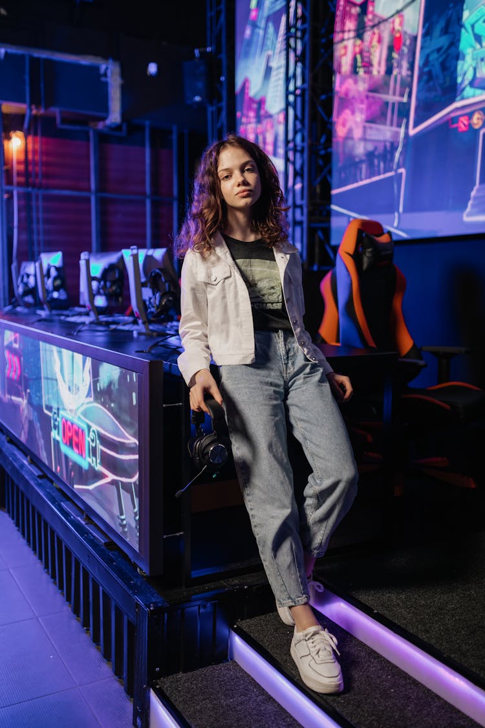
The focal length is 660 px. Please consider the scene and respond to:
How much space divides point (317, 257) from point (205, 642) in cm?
411

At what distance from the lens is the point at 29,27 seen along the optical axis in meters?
6.75

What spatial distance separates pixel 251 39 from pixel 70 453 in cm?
511

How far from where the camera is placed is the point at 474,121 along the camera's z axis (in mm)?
3820

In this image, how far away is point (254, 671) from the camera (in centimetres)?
173

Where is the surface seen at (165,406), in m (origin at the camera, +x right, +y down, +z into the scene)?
(-0.22, 0.12, 1.84)

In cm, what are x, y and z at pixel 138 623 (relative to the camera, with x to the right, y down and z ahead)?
(-29, 71, 180)

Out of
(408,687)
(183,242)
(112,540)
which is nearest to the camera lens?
(408,687)

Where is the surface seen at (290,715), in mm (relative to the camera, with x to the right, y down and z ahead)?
(114, 844, 1574)

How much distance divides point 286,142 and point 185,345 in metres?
4.43

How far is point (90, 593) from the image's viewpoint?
2.33 meters

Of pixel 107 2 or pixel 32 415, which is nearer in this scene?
pixel 32 415

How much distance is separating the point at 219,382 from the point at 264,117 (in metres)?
4.91

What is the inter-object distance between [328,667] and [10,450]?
8.16 ft

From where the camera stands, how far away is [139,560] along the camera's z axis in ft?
6.24

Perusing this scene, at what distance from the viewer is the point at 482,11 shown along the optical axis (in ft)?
12.2

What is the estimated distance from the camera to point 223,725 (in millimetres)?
1533

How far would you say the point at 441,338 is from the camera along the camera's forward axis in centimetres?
424

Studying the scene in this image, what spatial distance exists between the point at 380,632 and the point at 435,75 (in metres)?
3.59

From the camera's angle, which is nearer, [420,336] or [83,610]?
[83,610]

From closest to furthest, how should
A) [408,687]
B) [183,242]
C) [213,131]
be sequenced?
[408,687] < [183,242] < [213,131]

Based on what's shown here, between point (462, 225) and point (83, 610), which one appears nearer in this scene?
point (83, 610)

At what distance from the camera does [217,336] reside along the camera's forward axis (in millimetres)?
1750
